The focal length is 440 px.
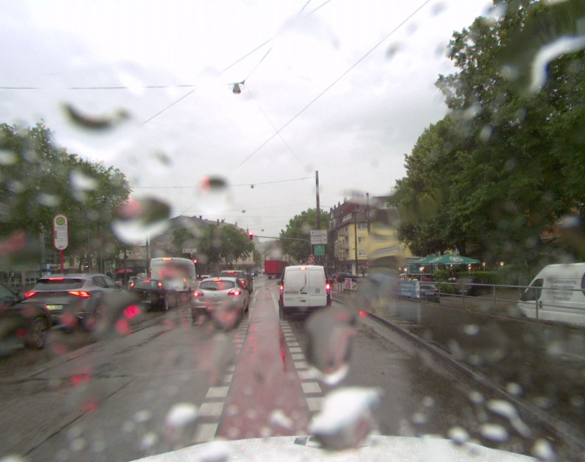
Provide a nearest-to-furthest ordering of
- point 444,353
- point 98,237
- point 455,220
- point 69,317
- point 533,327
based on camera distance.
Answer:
point 444,353 < point 533,327 < point 69,317 < point 455,220 < point 98,237

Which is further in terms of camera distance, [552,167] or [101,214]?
[101,214]

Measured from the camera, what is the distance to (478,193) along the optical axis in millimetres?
19660

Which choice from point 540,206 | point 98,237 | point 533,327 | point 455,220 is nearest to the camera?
point 533,327

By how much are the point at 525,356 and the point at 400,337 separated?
11.1 ft

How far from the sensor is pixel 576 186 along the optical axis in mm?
19688

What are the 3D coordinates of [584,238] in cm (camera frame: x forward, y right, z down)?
(3630, 2539, 64)

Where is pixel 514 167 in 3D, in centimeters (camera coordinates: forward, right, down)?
(2204, 1145, -321)

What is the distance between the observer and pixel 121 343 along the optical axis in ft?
33.6

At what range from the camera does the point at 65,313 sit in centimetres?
1207

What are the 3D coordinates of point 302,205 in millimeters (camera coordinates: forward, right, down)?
(45835, 1260, -2463)

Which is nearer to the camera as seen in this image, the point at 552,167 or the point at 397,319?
the point at 397,319

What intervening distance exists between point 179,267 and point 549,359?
2072cm

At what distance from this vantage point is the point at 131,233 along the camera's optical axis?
78.3m

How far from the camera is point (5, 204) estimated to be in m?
51.9

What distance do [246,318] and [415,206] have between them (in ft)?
128

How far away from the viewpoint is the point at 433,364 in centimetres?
695

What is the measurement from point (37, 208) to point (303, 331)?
46.5m

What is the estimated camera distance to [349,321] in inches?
530

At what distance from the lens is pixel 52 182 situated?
5253cm

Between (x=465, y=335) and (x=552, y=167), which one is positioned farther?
(x=552, y=167)

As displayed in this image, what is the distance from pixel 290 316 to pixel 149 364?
22.0 ft

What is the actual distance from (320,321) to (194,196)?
36.8 m
